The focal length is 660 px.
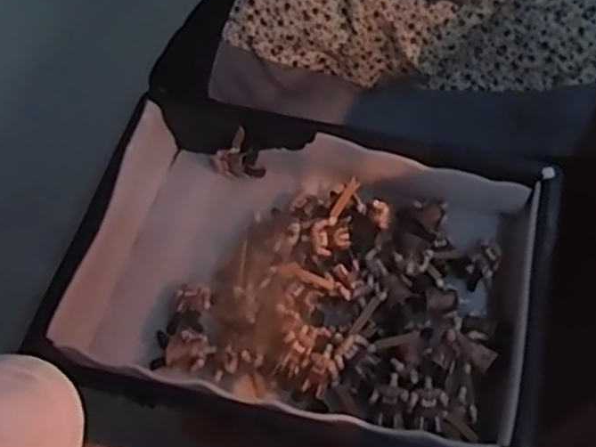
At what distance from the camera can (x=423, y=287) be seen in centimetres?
65.1

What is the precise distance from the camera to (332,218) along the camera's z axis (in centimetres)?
68.2

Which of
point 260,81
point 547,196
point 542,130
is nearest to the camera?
point 547,196

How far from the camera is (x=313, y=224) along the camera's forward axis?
0.675 meters

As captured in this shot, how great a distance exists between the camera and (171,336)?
2.199 ft

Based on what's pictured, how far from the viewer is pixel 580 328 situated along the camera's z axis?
27.96 inches

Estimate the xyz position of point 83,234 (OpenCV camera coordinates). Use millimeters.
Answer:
(-201, 10, 649)

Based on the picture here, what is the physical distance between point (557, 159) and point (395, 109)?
0.707 ft

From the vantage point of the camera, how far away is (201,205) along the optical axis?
0.765 meters

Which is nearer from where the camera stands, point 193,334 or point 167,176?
point 193,334

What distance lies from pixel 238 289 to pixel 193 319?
5.2 centimetres

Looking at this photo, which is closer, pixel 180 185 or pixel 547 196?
pixel 547 196

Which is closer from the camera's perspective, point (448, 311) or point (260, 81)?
point (448, 311)

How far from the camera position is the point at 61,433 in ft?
1.066

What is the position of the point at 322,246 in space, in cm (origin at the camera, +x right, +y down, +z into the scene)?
(2.7, 2.3, 67.4)

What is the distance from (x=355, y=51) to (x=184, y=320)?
1.193 ft

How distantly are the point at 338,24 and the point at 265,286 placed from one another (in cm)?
31.2

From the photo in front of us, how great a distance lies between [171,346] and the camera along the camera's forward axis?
0.662m

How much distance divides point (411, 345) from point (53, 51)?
47.09 inches

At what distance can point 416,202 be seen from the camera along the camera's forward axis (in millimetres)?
700

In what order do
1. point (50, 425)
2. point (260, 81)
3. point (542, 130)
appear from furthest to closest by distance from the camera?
point (260, 81)
point (542, 130)
point (50, 425)

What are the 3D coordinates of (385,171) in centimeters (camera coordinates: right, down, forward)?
(9.3, -5.5, 68.3)
